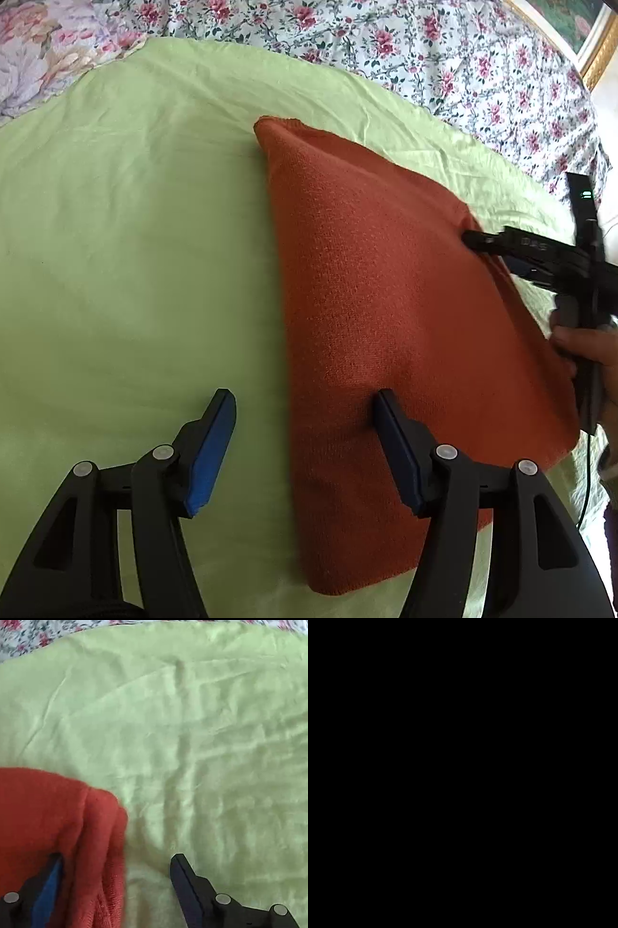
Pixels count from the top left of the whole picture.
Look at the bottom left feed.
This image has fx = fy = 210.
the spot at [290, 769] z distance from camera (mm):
143
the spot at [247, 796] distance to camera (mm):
139
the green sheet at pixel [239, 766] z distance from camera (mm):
156
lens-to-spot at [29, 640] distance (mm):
305
